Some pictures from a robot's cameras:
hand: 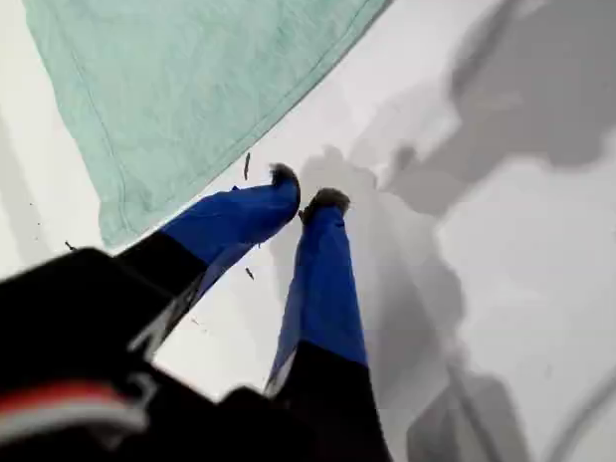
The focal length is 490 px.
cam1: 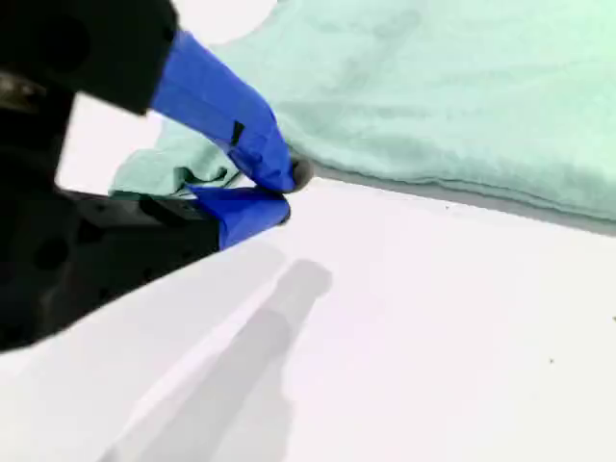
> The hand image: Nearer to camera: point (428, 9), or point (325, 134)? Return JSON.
{"value": "point (428, 9)"}
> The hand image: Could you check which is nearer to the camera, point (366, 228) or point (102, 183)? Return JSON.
{"value": "point (366, 228)"}
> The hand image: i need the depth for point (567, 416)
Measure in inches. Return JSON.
{"value_in": 6.3}
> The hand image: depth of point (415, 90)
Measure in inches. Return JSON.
{"value_in": 6.8}
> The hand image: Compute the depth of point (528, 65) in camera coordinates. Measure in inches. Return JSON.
{"value_in": 6.1}
